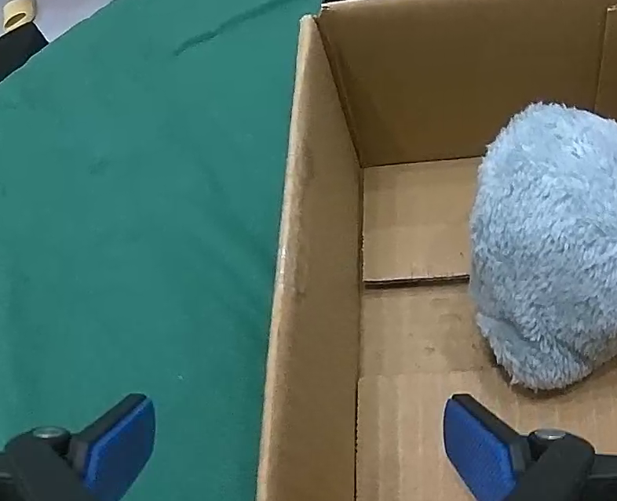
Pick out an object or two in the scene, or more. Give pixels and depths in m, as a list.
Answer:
- fluffy light-blue plush ball (571, 245): 0.162 m
- green cloth (34, 229): 0.375 m

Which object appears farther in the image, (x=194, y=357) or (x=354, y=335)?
(x=194, y=357)

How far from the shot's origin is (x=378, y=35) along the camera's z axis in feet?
0.75

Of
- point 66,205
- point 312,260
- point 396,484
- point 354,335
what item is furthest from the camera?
point 66,205

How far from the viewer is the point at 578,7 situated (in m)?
0.20

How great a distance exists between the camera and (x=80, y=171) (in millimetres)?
390

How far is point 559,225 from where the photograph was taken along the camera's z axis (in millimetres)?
164

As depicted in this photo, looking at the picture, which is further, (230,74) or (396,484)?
(230,74)

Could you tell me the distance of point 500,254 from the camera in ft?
0.59

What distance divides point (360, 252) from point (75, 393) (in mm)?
169

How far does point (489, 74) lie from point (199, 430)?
205mm

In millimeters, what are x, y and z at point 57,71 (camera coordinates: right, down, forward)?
(-227, -164, 479)

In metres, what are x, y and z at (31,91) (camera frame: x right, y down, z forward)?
(-0.251, -0.146, 0.475)

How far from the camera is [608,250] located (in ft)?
0.51

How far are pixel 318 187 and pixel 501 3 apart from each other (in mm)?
106

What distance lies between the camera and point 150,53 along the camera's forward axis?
445 mm

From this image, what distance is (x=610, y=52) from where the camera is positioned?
214 mm

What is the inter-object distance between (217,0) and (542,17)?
1.071 feet
